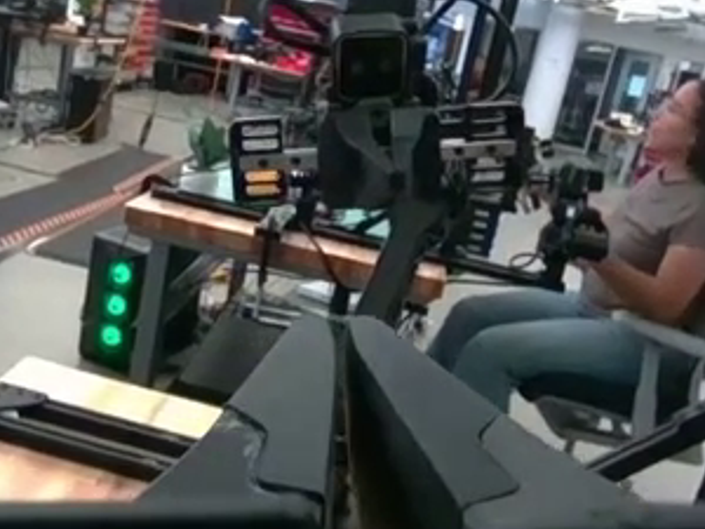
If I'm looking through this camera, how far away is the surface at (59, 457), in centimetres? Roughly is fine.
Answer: about 78 centimetres
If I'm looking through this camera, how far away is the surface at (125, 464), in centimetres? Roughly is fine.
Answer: about 78 centimetres
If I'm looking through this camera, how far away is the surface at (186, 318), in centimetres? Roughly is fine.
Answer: about 254 centimetres
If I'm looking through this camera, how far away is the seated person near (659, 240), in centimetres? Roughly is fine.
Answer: about 173 centimetres
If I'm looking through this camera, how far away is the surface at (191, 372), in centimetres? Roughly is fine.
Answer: about 218 centimetres
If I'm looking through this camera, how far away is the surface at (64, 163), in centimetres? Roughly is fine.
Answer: about 483 centimetres
